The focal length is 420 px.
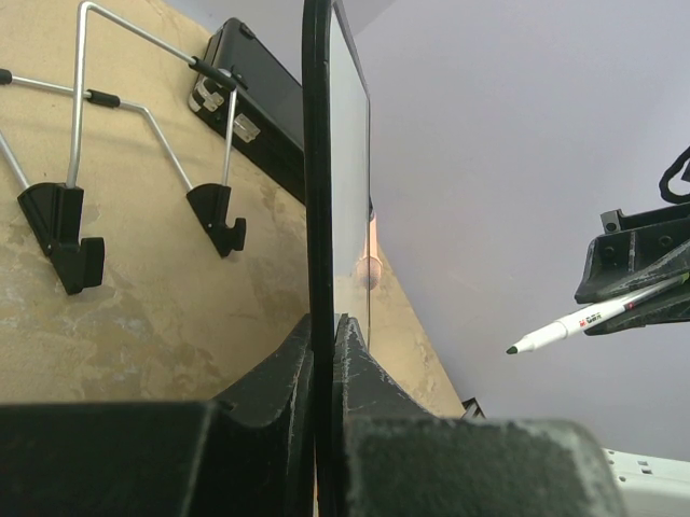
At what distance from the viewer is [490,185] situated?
2.370 ft

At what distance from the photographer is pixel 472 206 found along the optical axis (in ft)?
2.412

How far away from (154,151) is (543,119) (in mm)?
591

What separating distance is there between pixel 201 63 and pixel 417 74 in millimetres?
541

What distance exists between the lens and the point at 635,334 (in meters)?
0.628

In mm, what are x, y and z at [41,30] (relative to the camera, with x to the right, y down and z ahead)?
(-265, -198, 356)

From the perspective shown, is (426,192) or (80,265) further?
(426,192)

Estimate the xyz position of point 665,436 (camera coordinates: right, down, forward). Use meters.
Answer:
(0.463, 0.258, 0.614)

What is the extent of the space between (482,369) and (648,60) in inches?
21.41

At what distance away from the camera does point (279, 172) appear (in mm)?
558

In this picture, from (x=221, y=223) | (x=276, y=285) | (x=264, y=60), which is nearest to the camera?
(x=221, y=223)

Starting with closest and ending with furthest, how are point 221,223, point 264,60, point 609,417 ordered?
point 221,223, point 264,60, point 609,417

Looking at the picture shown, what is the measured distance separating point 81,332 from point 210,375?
96mm

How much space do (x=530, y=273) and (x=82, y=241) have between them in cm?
63.9

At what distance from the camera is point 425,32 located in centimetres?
77.0

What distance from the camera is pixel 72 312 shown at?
256 mm

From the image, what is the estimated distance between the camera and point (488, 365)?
0.726 m

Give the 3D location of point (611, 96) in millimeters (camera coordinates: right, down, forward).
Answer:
(400, -255, 639)

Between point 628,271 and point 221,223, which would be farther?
point 221,223

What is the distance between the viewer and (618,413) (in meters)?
0.640

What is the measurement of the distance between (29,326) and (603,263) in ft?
1.110

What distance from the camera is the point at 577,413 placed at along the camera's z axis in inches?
26.19

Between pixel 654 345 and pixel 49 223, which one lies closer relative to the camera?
pixel 49 223
